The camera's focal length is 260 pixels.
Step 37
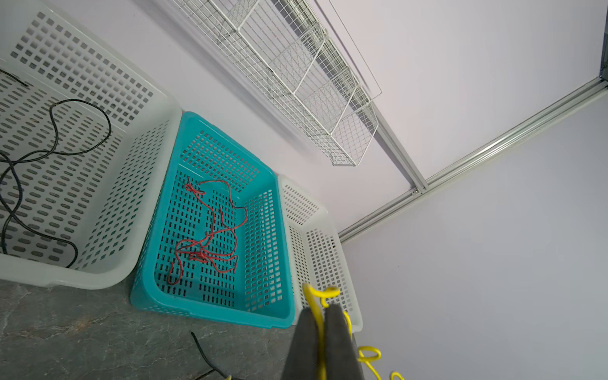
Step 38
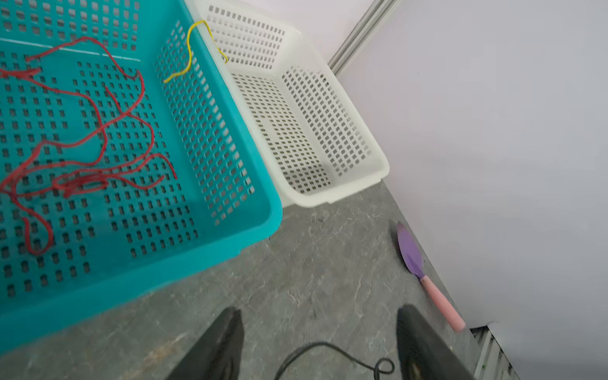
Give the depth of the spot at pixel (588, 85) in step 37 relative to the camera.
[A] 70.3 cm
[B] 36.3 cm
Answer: A
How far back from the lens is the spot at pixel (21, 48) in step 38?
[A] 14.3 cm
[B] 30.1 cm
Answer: B
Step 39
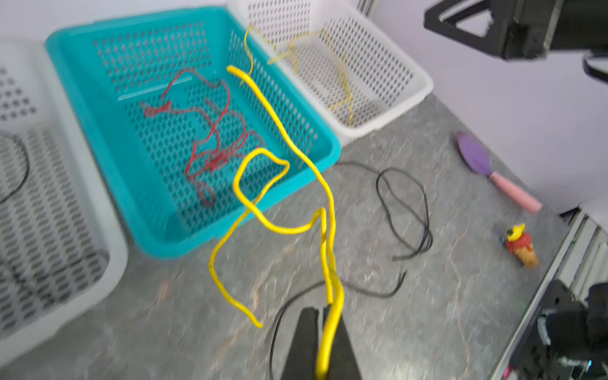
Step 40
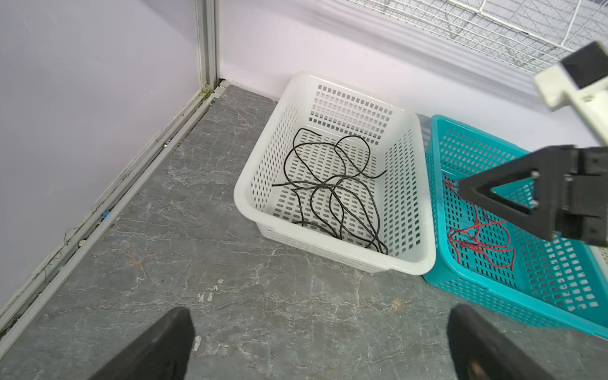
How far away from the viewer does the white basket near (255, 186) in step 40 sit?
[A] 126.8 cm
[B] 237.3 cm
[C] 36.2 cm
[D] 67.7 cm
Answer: C
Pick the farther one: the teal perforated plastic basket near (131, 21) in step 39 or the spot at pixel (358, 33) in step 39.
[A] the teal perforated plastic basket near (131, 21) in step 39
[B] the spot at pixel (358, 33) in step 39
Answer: B
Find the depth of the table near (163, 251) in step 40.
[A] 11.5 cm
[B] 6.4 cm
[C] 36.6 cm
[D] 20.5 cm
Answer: C
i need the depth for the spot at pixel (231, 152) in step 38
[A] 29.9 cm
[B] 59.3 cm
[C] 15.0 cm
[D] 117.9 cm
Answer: A
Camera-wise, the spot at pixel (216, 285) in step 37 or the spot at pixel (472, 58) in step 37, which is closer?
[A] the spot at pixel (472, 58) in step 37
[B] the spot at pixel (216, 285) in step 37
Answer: B
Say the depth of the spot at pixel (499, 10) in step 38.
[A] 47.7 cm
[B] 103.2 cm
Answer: A
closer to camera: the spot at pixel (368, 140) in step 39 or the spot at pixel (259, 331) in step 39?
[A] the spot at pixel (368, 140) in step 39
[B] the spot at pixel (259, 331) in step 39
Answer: B
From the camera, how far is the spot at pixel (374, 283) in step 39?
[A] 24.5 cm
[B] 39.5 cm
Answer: B
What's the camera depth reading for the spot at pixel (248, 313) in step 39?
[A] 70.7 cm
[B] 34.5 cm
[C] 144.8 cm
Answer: B
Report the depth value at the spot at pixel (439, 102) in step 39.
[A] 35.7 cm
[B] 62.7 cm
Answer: B
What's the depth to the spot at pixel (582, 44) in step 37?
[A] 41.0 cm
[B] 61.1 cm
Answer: B
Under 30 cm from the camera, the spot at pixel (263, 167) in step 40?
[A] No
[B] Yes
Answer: A
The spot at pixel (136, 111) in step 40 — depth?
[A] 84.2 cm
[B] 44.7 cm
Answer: B
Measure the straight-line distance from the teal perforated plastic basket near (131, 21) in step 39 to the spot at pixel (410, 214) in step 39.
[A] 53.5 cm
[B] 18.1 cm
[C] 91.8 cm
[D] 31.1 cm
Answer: A
